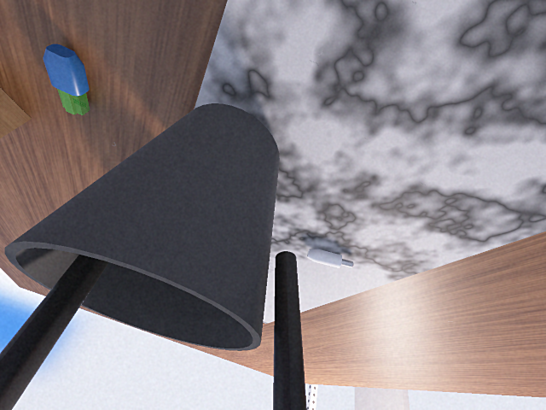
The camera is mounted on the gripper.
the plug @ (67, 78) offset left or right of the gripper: 0.074 meters to the left
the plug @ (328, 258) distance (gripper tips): 0.132 meters
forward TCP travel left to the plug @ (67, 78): 0.074 meters
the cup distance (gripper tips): 0.040 meters
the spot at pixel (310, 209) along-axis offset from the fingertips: 0.071 meters
